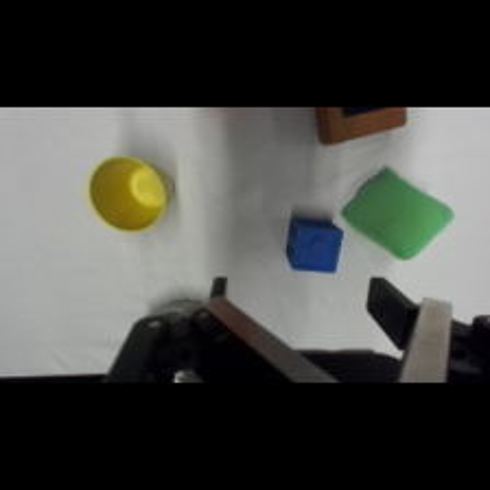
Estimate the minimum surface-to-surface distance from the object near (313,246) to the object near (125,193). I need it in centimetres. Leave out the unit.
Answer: 15
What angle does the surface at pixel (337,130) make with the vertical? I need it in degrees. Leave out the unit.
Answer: 89
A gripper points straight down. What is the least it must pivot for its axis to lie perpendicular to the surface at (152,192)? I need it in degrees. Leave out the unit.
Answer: 2
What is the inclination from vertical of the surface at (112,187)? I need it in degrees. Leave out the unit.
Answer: 7
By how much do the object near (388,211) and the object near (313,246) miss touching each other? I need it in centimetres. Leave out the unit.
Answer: 2
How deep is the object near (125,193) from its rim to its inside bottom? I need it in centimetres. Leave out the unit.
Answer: 7
